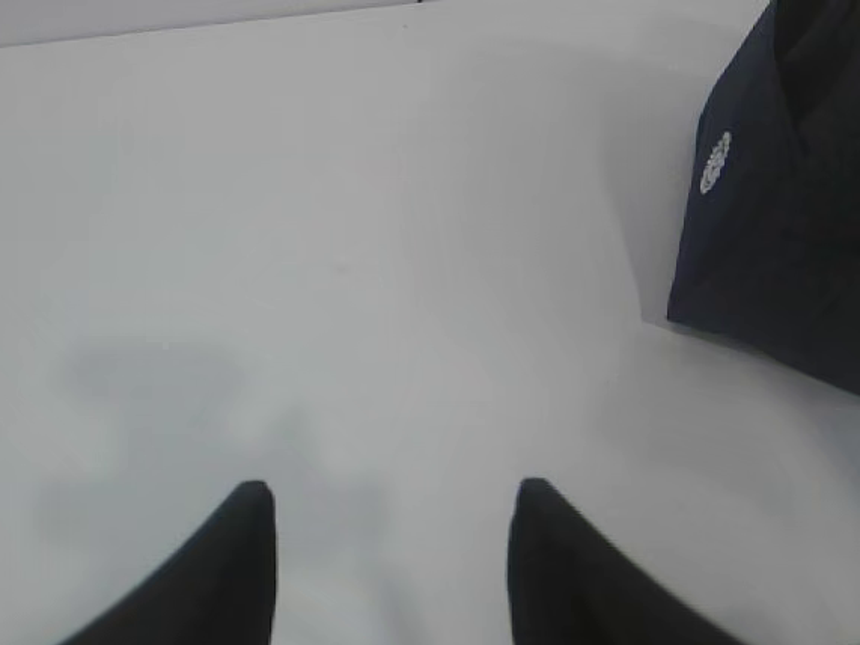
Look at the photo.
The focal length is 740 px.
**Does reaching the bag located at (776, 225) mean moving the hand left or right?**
right

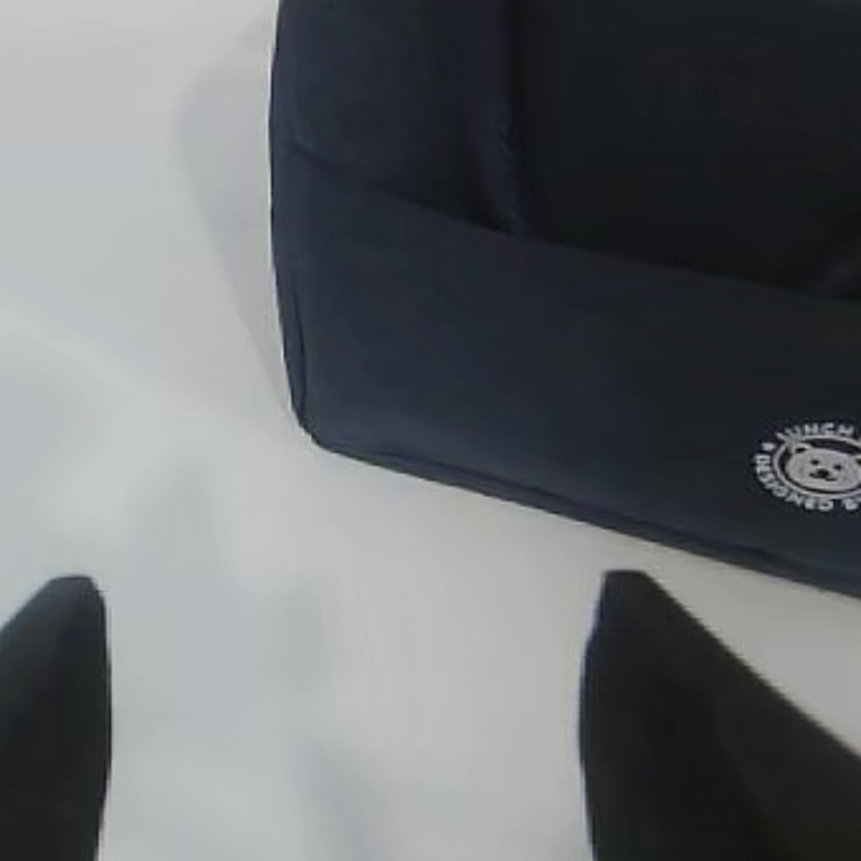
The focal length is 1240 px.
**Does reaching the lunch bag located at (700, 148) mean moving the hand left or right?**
right

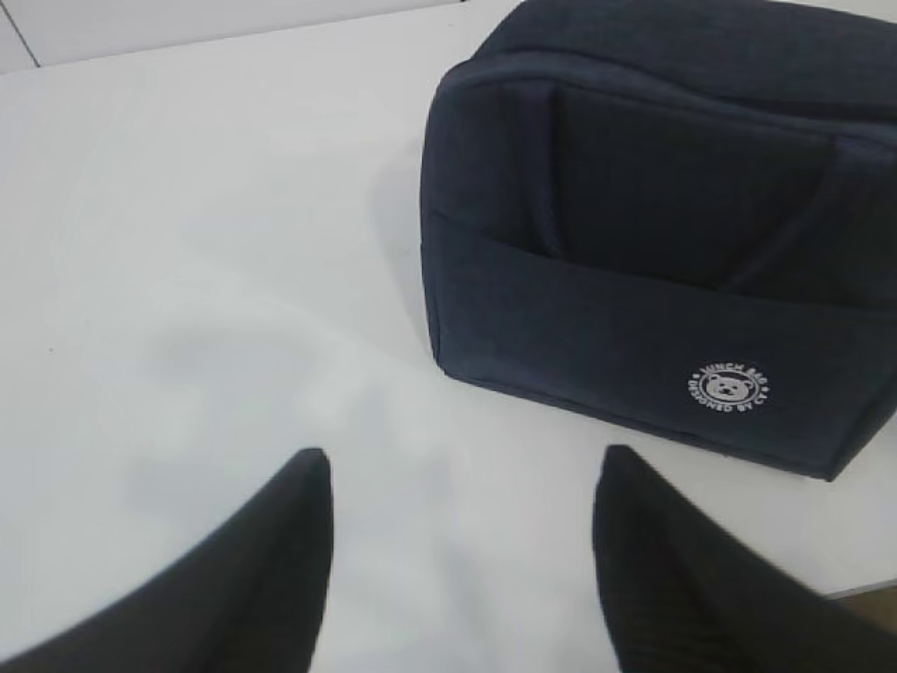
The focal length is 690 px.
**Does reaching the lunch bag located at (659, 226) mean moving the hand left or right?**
right

